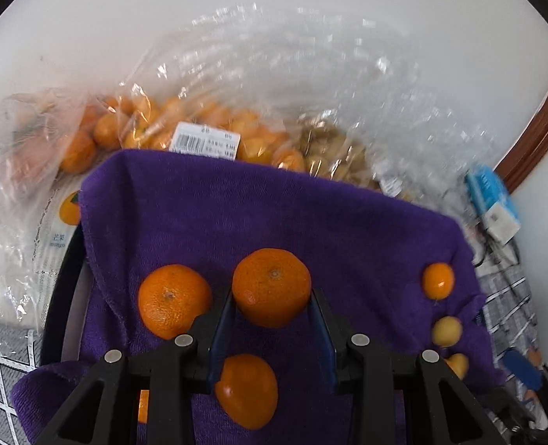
distance between pixel (147, 341) and the purple towel at (236, 216) (cm): 10.4
pixel (147, 349) depth (from camera) (cm): 10.8
range to pixel (147, 341) (cm): 11.0
